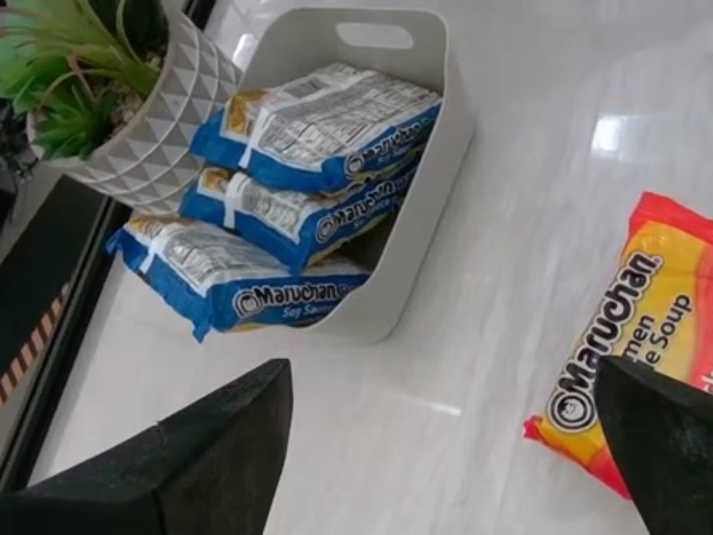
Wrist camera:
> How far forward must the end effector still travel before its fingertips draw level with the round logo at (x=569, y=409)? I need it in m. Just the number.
0.120
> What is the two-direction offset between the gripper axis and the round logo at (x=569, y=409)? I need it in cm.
right 7.1, down 8.3
